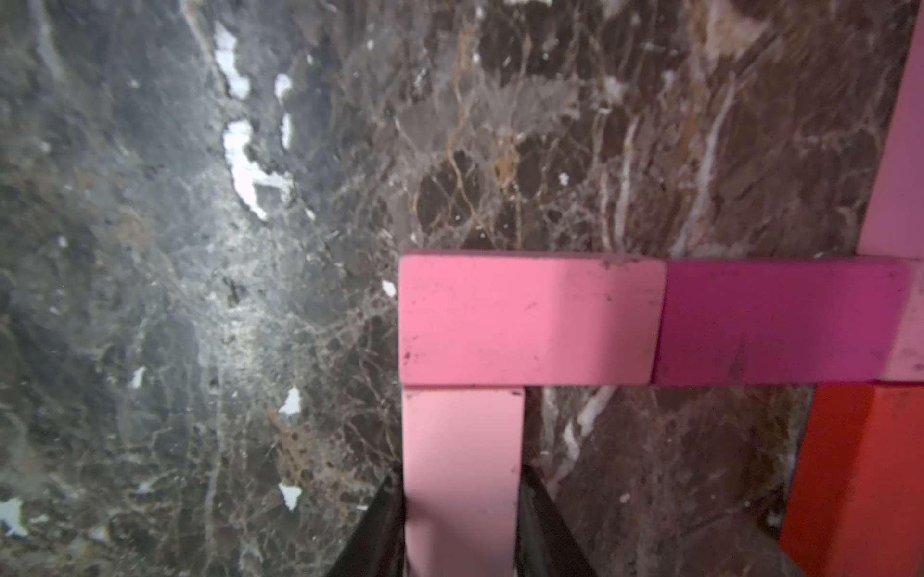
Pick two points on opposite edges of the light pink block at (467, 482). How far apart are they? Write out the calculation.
True span ~ 3.0 cm
Edge pixels: (403, 482), (519, 482)
Apparent span = 519 - 403 = 116 px
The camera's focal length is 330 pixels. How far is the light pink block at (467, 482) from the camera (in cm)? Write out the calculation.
Distance = focal length * true span / apparent span = 330 * 3.0 / 116 = 8.5 cm
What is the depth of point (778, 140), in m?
0.08
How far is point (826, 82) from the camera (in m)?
0.08
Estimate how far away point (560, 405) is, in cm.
9.5
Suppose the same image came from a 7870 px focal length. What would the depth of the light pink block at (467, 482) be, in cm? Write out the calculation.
Distance = focal length * true span / apparent span = 7870 * 3.0 / 116 = 203.5 cm
